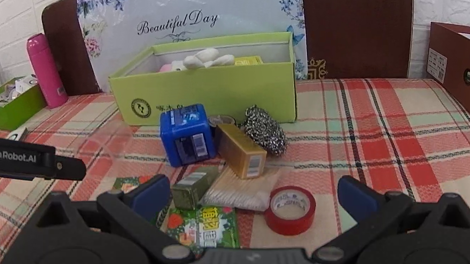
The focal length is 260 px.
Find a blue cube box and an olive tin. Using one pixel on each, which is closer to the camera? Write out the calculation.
Blue cube box: pixel (187, 133), depth ~ 29.2 cm
Olive tin: pixel (194, 184), depth ~ 23.7 cm
Compare the depths: 23.7 < 29.2
Answer: olive tin
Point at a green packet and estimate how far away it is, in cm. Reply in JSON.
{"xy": [204, 225], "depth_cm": 22.3}
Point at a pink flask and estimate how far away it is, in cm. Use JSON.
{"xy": [45, 71], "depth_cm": 50.7}
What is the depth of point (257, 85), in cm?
33.9
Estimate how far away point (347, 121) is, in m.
0.356
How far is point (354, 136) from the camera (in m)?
0.328
